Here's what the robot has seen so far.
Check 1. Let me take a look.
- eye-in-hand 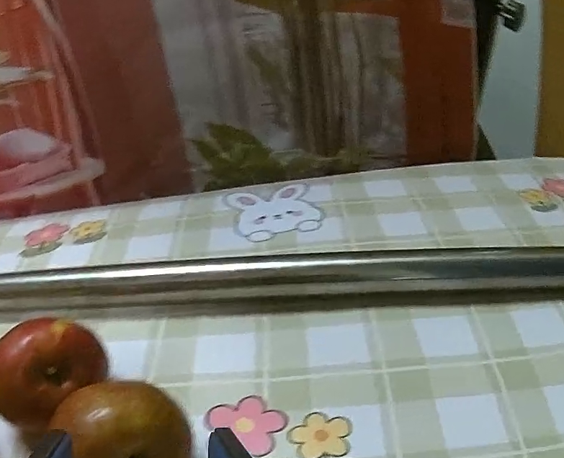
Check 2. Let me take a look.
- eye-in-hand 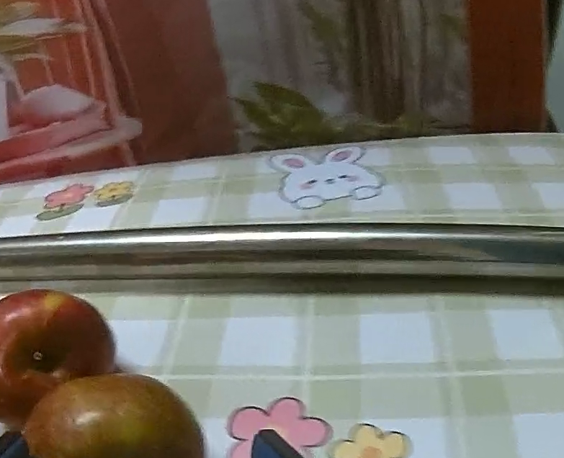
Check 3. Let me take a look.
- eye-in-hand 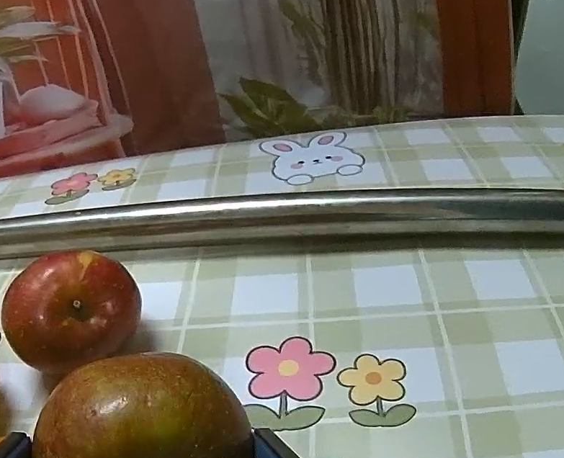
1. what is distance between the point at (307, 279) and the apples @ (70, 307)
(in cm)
approx 13 cm
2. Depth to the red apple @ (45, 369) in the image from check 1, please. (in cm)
It's about 24 cm away.
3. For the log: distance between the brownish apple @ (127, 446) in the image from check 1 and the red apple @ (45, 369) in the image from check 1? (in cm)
Around 7 cm, point to point.
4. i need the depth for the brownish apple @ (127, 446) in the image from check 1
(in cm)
Maybe 20 cm.
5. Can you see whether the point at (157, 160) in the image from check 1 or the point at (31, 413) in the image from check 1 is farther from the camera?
The point at (157, 160) in the image from check 1, it's more distant.
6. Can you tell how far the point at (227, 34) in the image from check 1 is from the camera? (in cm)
Close to 61 cm.
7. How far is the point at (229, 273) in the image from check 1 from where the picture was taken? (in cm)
33 cm.
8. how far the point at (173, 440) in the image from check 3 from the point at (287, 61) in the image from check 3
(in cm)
That's roughly 57 cm.
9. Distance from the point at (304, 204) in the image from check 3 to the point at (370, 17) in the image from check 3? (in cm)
Best guess: 39 cm.
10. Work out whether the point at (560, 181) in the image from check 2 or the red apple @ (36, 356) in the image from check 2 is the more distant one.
The point at (560, 181) in the image from check 2, by depth.
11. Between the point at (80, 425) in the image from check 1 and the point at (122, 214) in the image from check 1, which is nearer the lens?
the point at (80, 425) in the image from check 1
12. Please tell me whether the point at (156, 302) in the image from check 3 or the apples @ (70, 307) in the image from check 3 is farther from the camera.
The farther one is the point at (156, 302) in the image from check 3.
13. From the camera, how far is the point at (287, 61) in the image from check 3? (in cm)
Roughly 63 cm.
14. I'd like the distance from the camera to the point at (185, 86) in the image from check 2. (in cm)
Close to 60 cm.
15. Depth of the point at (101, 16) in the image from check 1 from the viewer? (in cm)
Its depth is about 57 cm.
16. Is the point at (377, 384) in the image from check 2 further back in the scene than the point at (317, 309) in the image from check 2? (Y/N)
N
